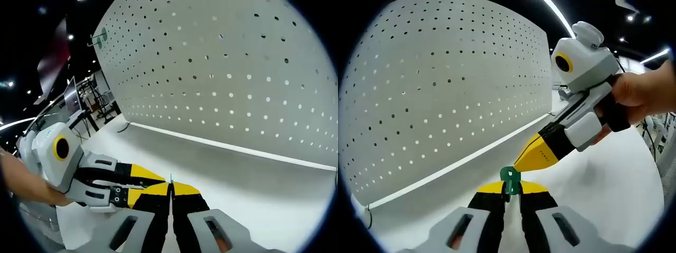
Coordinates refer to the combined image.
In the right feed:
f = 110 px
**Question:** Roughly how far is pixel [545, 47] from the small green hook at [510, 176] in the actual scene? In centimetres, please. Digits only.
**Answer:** 45.2

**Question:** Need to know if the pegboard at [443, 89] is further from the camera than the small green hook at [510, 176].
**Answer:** yes

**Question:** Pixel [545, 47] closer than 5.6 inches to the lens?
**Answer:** no

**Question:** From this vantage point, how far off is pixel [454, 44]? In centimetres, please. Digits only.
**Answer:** 12.9

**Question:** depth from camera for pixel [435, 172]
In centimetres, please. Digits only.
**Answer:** 15.5

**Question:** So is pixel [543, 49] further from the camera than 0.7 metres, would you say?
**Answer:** no

